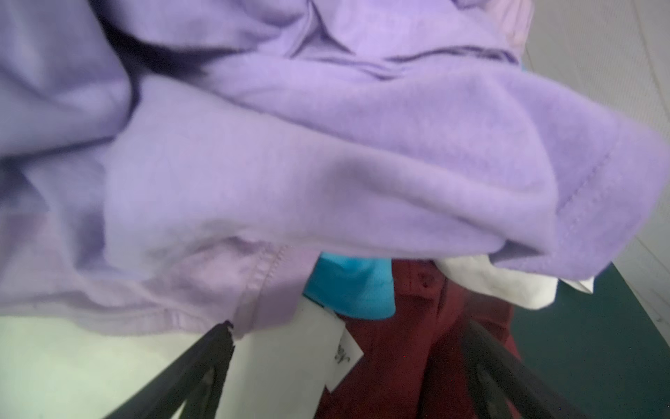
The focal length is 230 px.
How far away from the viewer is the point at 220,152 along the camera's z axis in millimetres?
61

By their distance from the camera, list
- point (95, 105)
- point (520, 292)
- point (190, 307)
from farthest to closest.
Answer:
point (520, 292), point (190, 307), point (95, 105)

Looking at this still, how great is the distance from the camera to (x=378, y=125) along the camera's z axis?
0.233 ft

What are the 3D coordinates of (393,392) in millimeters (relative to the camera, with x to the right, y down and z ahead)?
(32, 98, 130)

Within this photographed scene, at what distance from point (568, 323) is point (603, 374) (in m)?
0.032

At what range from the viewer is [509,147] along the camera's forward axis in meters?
0.067

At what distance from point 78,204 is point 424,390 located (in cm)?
17.7

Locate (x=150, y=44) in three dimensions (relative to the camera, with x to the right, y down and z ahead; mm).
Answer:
(-55, -44, 69)

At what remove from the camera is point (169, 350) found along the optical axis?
4.49 inches

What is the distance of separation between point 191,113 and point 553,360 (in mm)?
249

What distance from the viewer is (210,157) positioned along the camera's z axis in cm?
6.1

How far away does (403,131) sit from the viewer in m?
0.071

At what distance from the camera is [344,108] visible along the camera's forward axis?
0.071 metres

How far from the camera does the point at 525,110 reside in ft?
0.243

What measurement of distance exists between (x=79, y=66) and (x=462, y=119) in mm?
102

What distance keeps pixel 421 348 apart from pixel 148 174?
0.159 meters

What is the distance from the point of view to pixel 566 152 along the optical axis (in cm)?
7.8

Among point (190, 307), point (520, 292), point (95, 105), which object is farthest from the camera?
point (520, 292)

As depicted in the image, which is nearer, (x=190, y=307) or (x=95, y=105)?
(x=95, y=105)

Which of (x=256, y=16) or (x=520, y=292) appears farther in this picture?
(x=520, y=292)

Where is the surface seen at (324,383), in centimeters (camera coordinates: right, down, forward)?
(-0.6, 8.7, 12.1)

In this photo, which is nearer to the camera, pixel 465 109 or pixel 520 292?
pixel 465 109
